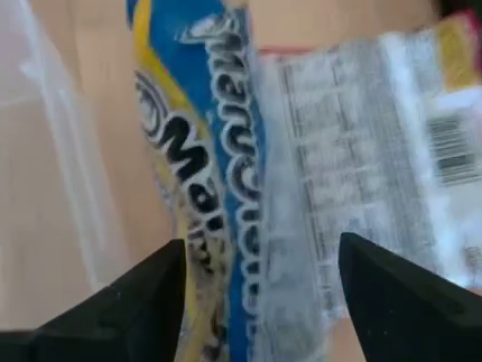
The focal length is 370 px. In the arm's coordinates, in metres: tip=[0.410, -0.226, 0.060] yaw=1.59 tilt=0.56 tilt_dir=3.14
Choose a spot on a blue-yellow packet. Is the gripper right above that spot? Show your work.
Blue-yellow packet: at (200, 164)
Spot straight below the gripper: (257, 260)
Gap right in the image ≈ -0.017 m
Gap up in the image ≈ 0.028 m
Image right, in the arm's axes = (cos(yaw), sin(yaw)) = (cos(1.59), sin(1.59)) = (-0.019, 1.000)
Image up, in the arm's axes = (-sin(yaw), cos(yaw)) = (-1.000, -0.019)
Move = gap right × image right + gap up × image up = -0.017 × (-0.019, 1.000) + 0.028 × (-1.000, -0.019) = (-0.028, -0.018) m
New position = tip + move = (0.410, -0.226) + (-0.028, -0.018) = (0.382, -0.244) m
Length of the move = √((-0.028)² + (-0.018)²) = 0.033 m
Lined up (within 0.02 m)? 0.033 ≥ 0.02, so no
